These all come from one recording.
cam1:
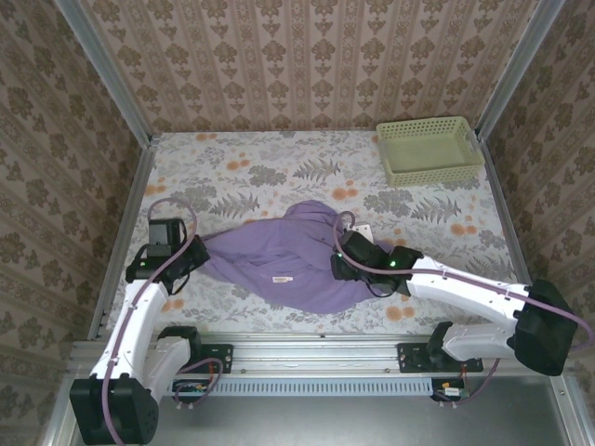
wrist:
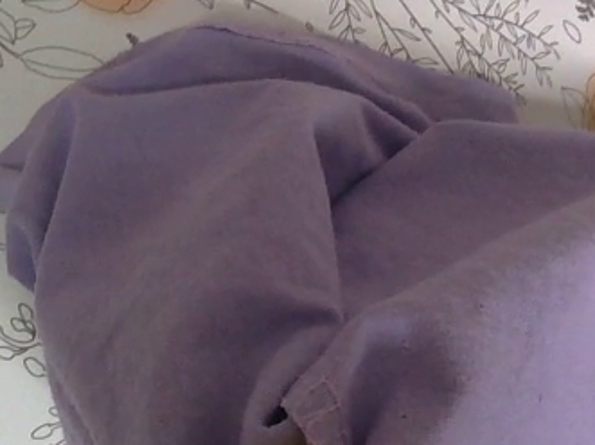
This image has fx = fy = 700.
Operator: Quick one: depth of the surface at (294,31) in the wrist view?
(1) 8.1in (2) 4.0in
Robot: (1) 8.1in
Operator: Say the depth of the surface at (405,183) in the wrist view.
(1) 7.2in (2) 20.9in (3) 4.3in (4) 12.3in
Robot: (1) 7.2in
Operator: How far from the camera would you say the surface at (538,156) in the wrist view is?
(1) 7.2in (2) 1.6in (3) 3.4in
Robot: (1) 7.2in
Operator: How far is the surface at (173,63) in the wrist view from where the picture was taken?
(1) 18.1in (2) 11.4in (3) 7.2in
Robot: (3) 7.2in
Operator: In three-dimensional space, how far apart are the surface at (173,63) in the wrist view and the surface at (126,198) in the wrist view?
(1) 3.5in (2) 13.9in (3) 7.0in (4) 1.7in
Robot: (4) 1.7in
